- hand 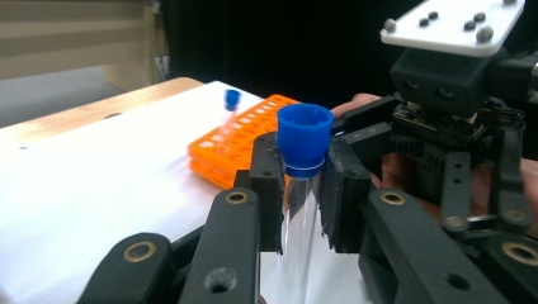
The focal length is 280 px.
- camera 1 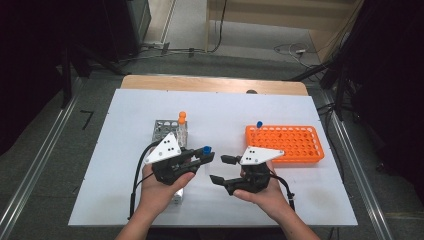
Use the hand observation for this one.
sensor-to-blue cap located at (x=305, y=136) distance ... 91 millimetres
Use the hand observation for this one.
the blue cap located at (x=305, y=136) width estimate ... 18 millimetres
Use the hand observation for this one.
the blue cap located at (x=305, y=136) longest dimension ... 27 millimetres
